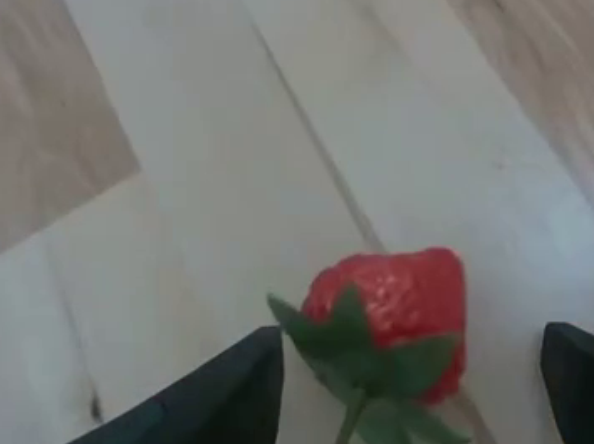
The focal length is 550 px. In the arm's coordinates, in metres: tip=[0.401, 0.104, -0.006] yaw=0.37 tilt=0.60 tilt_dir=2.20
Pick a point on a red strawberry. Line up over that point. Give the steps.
Red strawberry: at (386, 324)
Going straight down, the gripper lands at: (416, 344)
Error right in the picture ≈ -0.004 m
Error up in the picture ≈ 0.004 m
Picture right, in the arm's axes = (cos(yaw), sin(yaw)) = (cos(0.37), sin(0.37)) = (0.932, 0.362)
Picture up, in the arm's axes = (-sin(yaw), cos(yaw)) = (-0.362, 0.932)
Move = error right × picture right + error up × picture up = -0.004 × (0.932, 0.362) + 0.004 × (-0.362, 0.932) = (-0.005, 0.002) m
Goal = tip + move = (0.401, 0.104) + (-0.005, 0.002) = (0.396, 0.106) m
Distance to move = √((-0.005)² + 0.002²) = 0.005 m
Lined up to begin with (within 0.02 m)? 0.005 < 0.02, so yes
